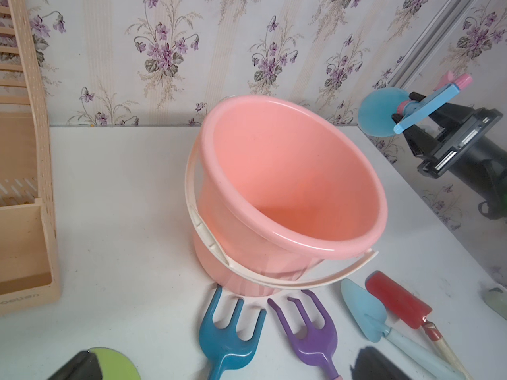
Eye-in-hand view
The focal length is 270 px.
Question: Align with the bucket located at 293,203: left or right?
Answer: right

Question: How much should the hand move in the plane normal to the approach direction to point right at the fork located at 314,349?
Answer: 11.1 centimeters right; 22.0 centimeters down

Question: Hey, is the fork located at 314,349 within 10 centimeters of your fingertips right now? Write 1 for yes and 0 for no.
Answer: 0

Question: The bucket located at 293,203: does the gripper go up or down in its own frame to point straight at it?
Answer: down

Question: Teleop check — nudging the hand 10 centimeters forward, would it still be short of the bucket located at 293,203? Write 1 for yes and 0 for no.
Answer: 1

